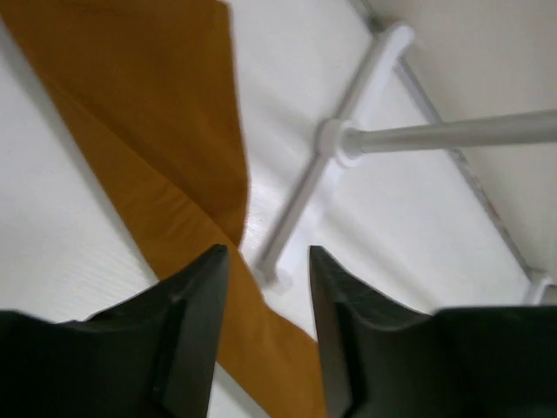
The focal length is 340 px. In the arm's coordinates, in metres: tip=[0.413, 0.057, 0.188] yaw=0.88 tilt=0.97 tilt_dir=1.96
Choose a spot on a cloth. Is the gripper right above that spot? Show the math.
Cloth: at (136, 73)
Where the gripper would land: (157, 220)
Offset right in the image ≈ -0.015 m
Offset up in the image ≈ 0.122 m
Image right, in the arm's axes = (cos(yaw), sin(yaw)) = (cos(0.88), sin(0.88)) = (0.637, 0.771)
Image up, in the arm's axes = (-sin(yaw), cos(yaw)) = (-0.771, 0.637)
Move = offset right × image right + offset up × image up = -0.015 × (0.637, 0.771) + 0.122 × (-0.771, 0.637) = (-0.104, 0.066) m
Goal = tip + move = (0.413, 0.057) + (-0.104, 0.066) = (0.309, 0.123) m
Length of the move = √((-0.104)² + 0.066²) = 0.123 m
Lined up (within 0.02 m)? 0.123 ≥ 0.02, so no
